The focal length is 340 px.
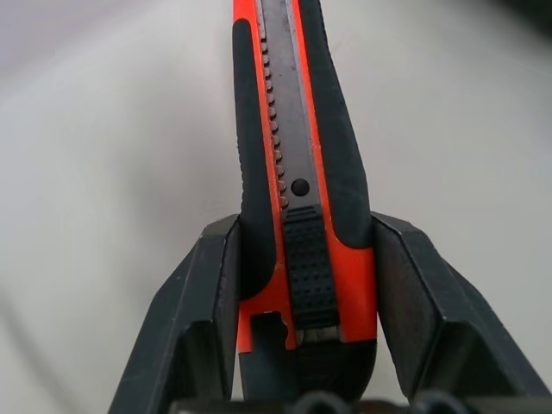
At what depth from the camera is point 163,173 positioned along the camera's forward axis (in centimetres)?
13.3

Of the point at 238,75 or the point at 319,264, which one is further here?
the point at 238,75

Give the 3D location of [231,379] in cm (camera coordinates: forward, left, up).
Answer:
(7.4, 1.0, -3.7)

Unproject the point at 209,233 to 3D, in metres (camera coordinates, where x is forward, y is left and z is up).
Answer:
(0.080, 0.016, -0.006)

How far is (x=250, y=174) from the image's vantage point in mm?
95

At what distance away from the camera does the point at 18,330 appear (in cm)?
11.6

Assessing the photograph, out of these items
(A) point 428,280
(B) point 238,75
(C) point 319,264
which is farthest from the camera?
(B) point 238,75

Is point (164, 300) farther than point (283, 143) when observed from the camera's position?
No

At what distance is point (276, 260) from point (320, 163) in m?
0.029

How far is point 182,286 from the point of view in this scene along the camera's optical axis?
6.6cm

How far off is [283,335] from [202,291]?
0.031 m

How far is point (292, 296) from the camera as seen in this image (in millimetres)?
86

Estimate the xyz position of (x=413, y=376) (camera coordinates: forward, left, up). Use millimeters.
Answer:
(68, -28, -34)

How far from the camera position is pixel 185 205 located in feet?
0.417

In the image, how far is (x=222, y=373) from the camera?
68mm

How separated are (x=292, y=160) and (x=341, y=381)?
0.191 feet

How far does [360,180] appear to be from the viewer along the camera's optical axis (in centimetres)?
9.2

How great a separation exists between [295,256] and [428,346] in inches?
1.45

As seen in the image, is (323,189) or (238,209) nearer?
(323,189)

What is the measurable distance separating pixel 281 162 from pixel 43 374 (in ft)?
0.342

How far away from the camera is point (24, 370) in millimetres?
112

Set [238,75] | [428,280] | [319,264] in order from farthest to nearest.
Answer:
[238,75]
[319,264]
[428,280]
